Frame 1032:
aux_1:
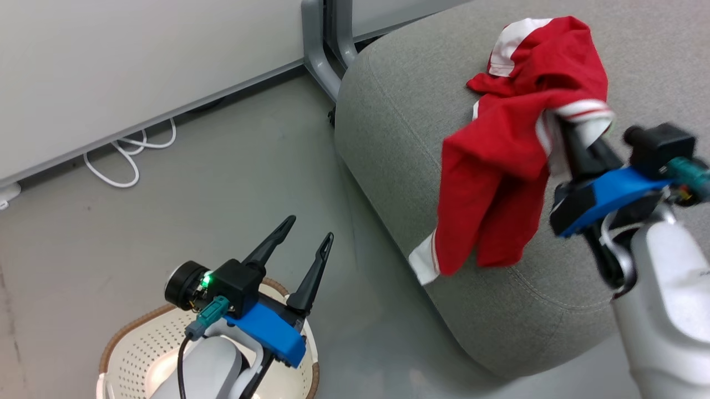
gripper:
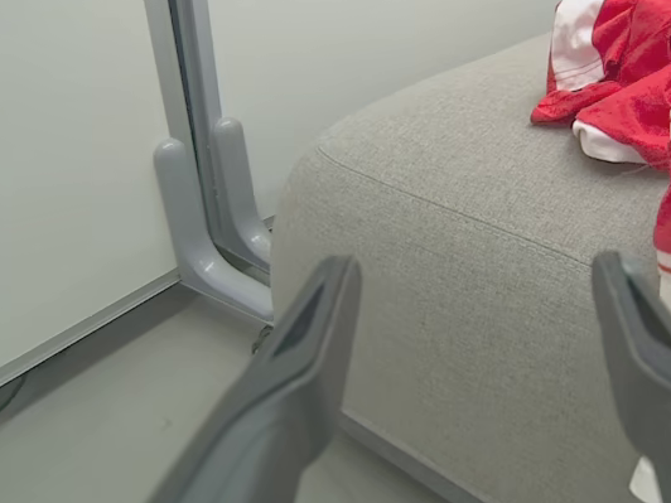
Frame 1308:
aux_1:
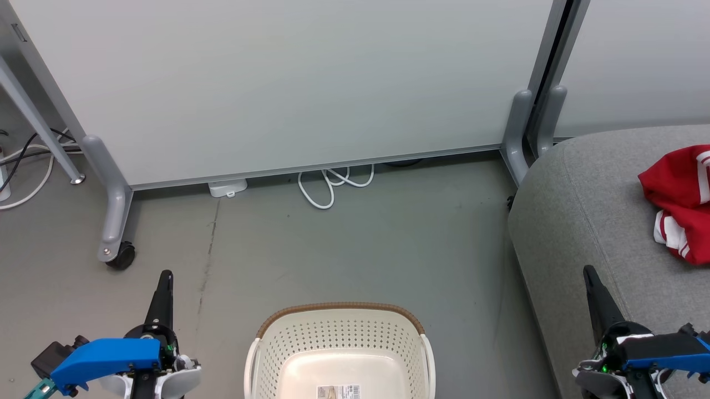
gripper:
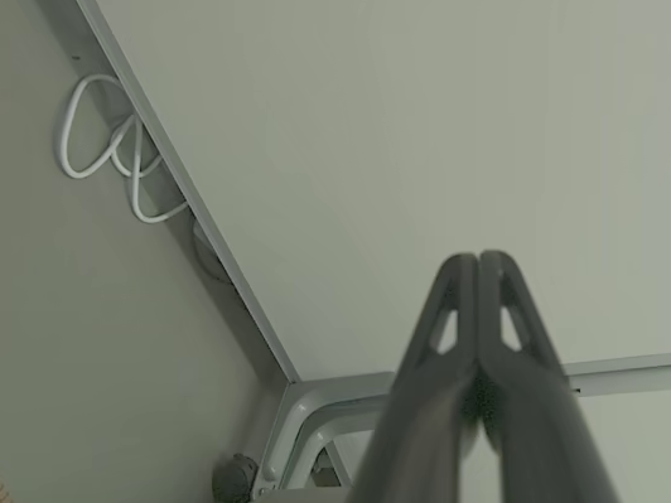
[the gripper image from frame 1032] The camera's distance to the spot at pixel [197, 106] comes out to 76.0cm.
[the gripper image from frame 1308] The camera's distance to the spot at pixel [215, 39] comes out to 69.4cm.
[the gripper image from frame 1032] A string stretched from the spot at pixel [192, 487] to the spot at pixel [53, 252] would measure 67.6cm.
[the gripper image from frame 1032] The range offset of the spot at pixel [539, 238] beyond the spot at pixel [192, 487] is 29.5cm.
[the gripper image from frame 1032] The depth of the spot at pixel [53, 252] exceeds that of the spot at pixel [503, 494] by 25.2cm.
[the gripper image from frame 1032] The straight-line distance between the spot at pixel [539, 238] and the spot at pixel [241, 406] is 31.7cm.
